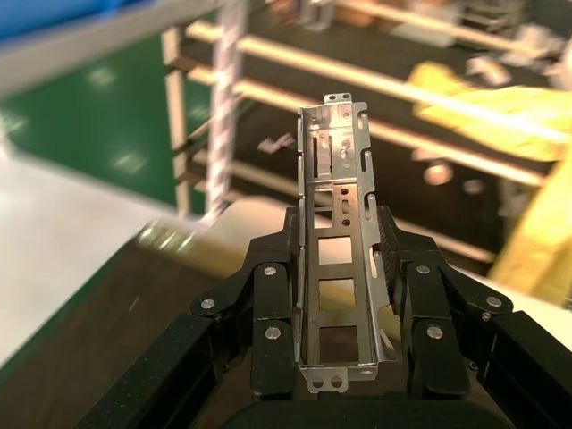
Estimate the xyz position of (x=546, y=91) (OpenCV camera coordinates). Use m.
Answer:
(0.695, -0.328, 0.983)

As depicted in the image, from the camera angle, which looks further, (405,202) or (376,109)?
(405,202)

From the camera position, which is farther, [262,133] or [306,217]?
[262,133]

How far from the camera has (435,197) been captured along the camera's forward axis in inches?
56.57

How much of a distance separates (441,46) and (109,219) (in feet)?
4.52

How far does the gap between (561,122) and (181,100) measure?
1.00 meters

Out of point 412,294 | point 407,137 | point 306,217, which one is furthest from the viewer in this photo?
point 407,137

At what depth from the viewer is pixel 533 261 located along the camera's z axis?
104.2cm

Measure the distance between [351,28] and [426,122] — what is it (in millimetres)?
773

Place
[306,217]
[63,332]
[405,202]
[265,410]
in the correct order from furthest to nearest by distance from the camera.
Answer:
1. [405,202]
2. [63,332]
3. [306,217]
4. [265,410]

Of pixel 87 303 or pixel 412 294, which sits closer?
pixel 412 294

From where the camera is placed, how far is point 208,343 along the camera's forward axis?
0.10 m

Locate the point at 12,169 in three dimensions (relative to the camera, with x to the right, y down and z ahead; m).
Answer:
(-0.488, -0.080, 0.731)

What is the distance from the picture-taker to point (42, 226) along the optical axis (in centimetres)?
65.5

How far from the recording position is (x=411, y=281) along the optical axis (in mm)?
110

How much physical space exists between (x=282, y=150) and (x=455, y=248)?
0.74 meters

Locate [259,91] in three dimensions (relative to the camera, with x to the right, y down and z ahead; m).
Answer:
(-0.068, -0.326, 1.045)

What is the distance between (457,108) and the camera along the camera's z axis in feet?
3.06

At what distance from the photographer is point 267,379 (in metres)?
0.08

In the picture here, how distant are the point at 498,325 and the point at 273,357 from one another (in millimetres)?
57

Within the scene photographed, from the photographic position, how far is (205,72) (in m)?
1.05

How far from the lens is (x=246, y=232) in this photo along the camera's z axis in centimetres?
60.4

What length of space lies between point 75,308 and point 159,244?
0.376 feet
